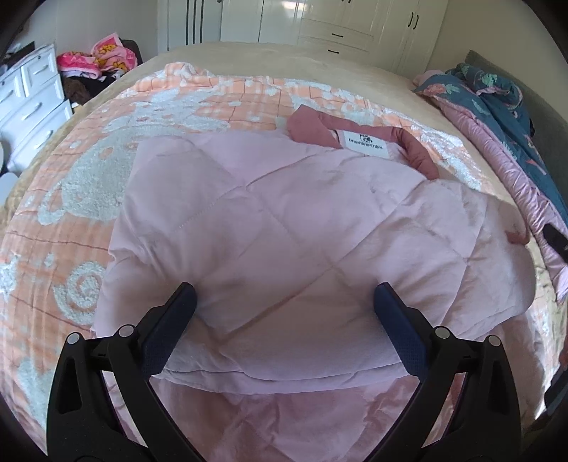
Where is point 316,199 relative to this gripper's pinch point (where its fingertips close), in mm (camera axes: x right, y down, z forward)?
(21, -51, 3)

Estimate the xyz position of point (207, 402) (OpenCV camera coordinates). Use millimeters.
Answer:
(-45, 103, 91)

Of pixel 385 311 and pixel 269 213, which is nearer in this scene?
pixel 385 311

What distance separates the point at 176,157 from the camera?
14.0 cm

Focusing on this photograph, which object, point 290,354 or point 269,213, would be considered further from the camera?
point 269,213

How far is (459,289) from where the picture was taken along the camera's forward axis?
108 millimetres

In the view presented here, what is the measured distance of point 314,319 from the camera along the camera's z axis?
0.096m

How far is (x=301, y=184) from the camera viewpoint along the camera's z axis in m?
0.139

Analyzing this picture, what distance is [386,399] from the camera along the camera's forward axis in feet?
0.338

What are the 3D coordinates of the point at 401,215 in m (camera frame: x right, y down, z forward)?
(0.081, -0.008, 0.136)

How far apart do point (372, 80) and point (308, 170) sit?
0.917 m

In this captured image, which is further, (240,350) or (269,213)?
(269,213)

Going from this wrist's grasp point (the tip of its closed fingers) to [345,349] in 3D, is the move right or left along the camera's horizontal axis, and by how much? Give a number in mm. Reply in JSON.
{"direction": "right", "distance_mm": 30}

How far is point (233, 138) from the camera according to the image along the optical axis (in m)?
0.160

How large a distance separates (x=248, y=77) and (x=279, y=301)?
1.590 ft

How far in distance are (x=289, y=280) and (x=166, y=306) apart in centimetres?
5.9

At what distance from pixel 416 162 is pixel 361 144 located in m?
0.086

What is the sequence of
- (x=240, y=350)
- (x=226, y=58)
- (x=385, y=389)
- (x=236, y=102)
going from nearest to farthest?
(x=240, y=350), (x=385, y=389), (x=236, y=102), (x=226, y=58)

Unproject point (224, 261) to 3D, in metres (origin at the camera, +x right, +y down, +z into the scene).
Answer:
(-0.031, 0.018, 0.109)

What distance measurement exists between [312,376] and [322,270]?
55mm

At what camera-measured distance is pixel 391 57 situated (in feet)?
5.528

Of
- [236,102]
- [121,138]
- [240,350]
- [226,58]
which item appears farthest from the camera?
[226,58]

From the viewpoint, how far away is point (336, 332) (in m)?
0.093

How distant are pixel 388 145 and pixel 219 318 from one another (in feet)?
1.045

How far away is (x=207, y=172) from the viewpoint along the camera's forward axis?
13.7cm

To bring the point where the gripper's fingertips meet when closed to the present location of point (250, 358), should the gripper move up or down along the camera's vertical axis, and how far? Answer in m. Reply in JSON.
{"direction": "down", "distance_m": 0.024}

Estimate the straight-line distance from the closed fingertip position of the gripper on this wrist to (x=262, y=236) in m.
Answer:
0.034
